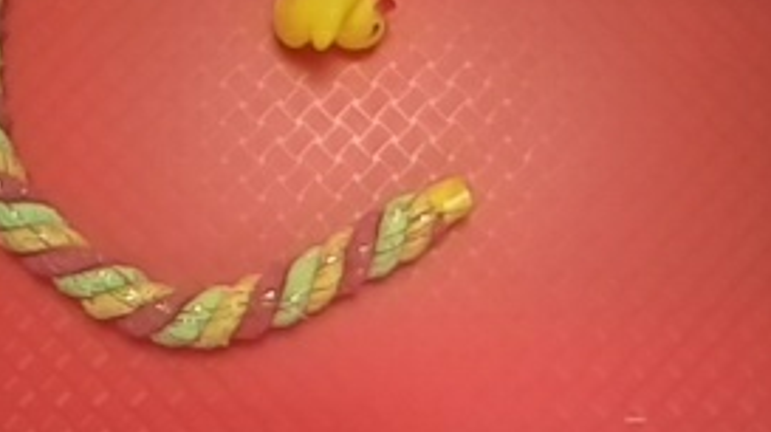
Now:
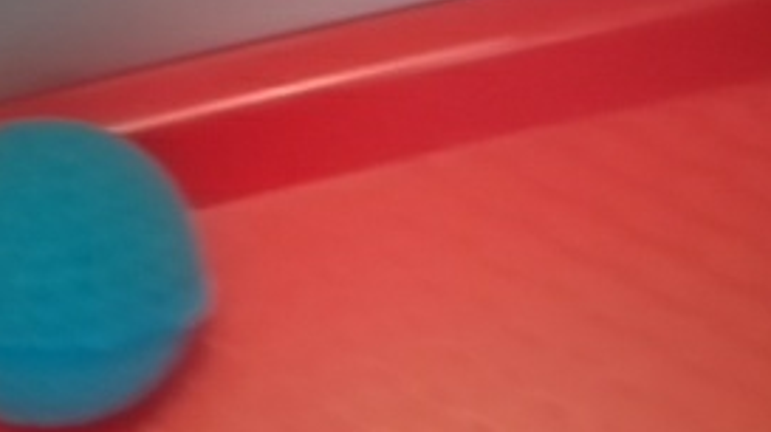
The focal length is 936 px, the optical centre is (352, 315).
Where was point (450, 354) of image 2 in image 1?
out of view
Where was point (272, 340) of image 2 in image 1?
out of view
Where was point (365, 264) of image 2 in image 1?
out of view
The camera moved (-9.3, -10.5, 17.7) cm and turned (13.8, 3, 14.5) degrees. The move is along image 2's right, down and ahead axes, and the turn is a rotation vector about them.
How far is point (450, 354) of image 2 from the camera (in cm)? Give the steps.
In image 1: out of view, so can't triangulate
Depth ~ 15.0 cm
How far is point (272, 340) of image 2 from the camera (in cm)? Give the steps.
In image 1: out of view, so can't triangulate
Depth ~ 15.0 cm
